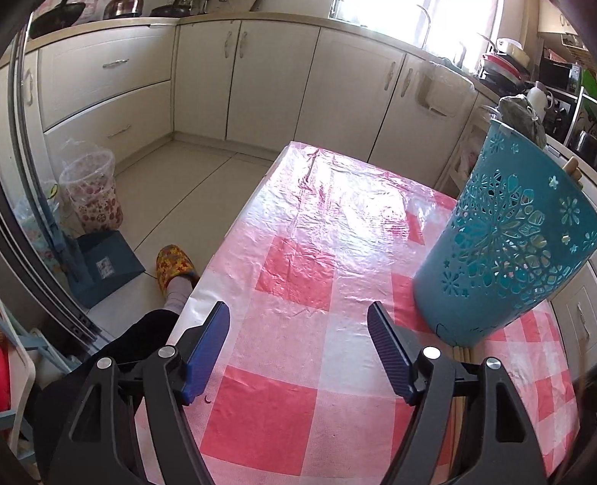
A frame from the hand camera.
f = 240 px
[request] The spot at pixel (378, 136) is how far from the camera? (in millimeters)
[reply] 944 mm
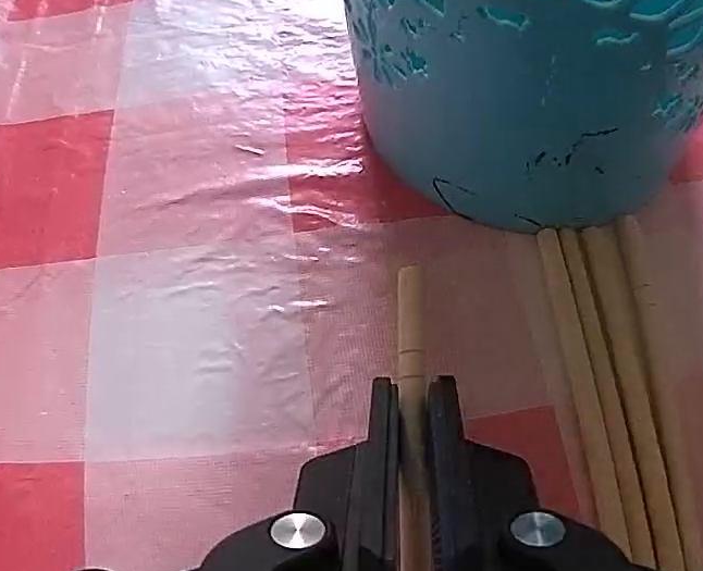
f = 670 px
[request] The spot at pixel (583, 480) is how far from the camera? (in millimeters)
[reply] 138 mm
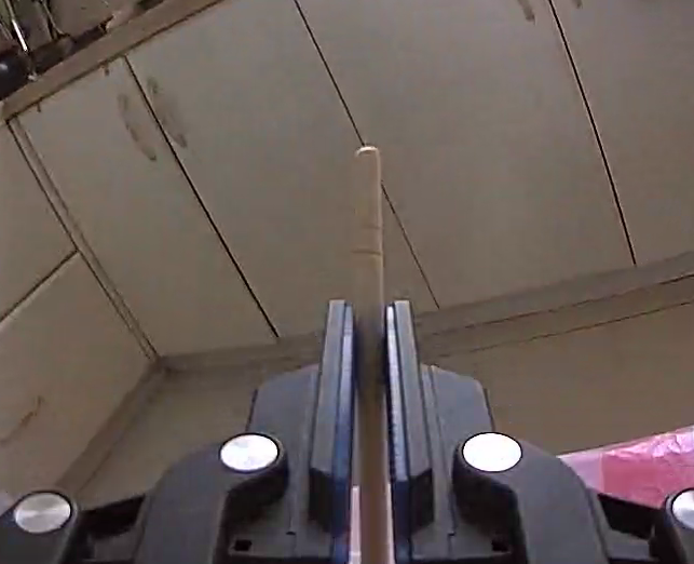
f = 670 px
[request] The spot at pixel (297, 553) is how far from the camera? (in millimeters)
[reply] 75 mm
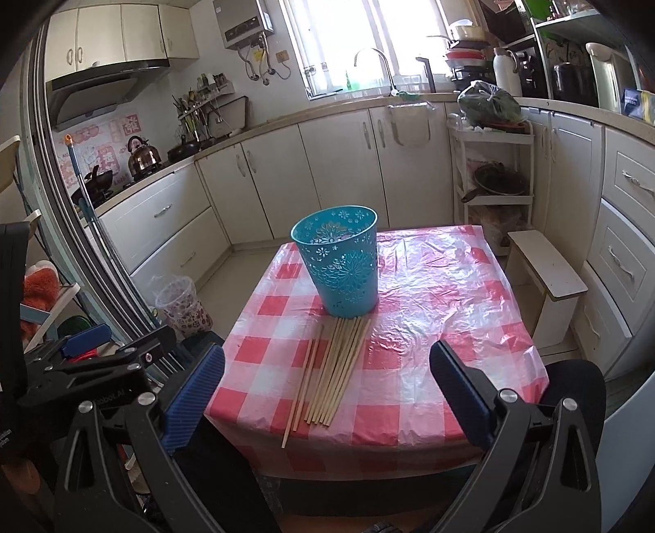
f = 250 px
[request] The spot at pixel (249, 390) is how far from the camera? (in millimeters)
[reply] 343 mm
